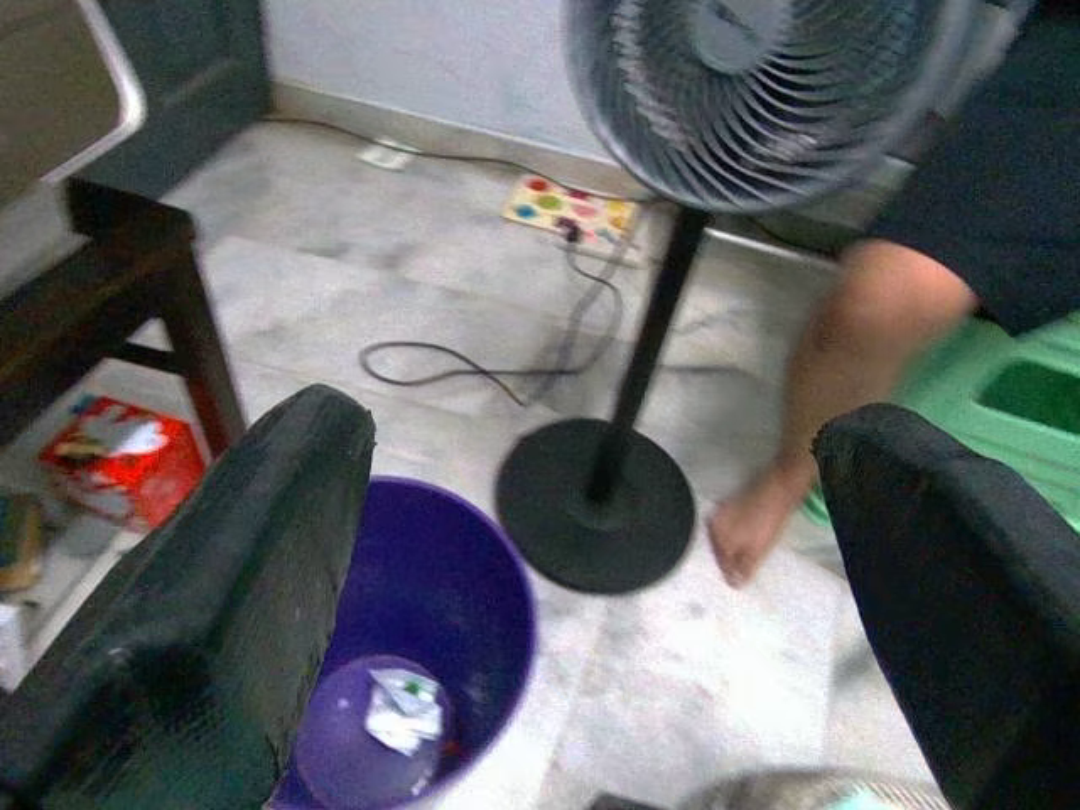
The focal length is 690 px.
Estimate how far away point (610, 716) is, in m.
0.81
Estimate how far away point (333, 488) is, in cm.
8.3
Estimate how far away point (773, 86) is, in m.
0.45
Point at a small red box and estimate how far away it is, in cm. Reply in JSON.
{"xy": [125, 459], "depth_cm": 81.7}
